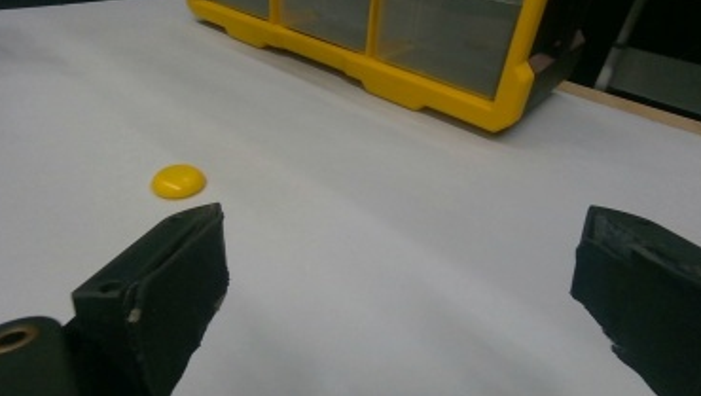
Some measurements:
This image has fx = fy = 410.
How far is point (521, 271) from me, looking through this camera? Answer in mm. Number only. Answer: 199
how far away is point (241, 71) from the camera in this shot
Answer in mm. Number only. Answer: 377
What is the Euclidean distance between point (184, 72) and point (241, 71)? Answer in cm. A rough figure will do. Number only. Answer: 5
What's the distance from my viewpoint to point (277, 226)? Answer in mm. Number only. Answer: 213
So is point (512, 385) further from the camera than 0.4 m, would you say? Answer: No.
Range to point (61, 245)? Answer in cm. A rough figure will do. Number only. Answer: 19
